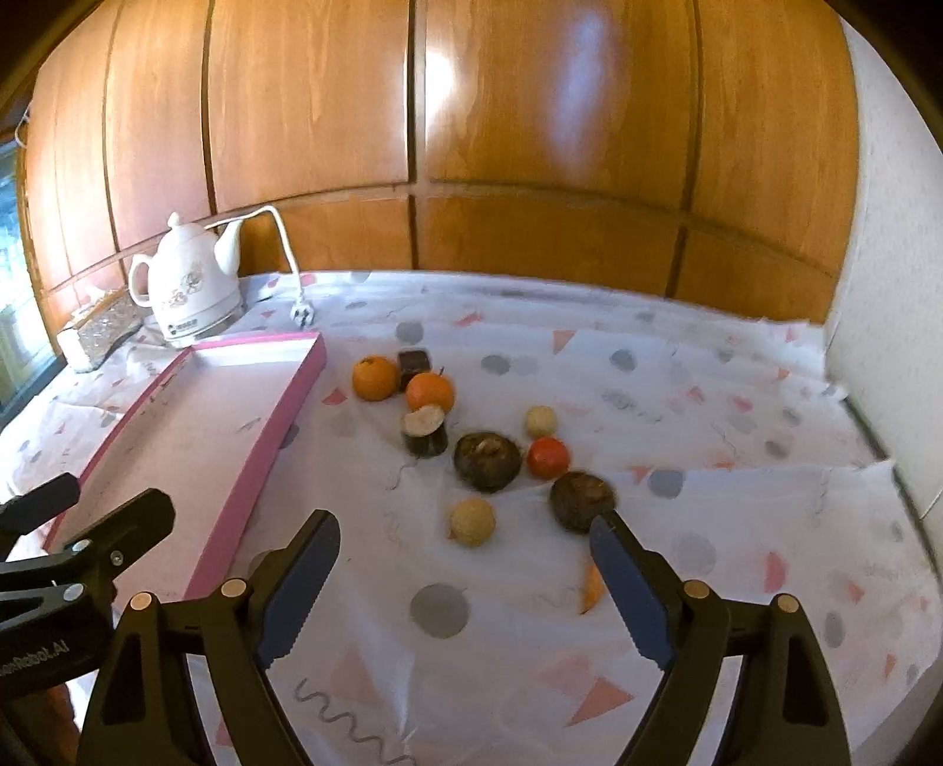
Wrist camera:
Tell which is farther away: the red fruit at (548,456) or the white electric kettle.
the white electric kettle

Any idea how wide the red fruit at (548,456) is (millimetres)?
30 millimetres

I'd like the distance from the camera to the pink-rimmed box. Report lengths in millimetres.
264 millimetres

